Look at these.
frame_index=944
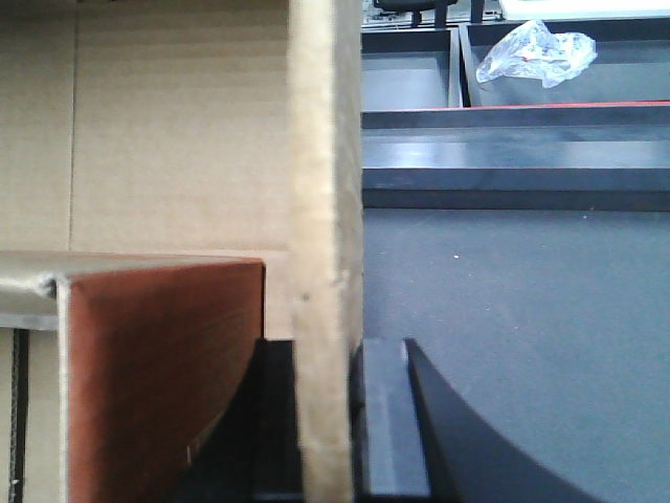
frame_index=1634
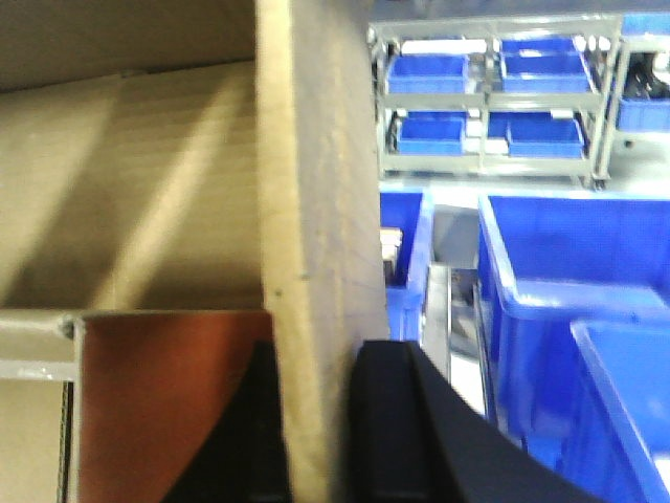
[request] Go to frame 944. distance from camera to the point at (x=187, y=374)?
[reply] About 149 mm.
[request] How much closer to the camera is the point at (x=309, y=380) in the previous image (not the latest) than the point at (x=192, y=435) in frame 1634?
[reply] 82 mm.
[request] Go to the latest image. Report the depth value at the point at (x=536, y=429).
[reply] About 577 mm.
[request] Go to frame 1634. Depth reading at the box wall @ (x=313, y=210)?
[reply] About 83 mm.
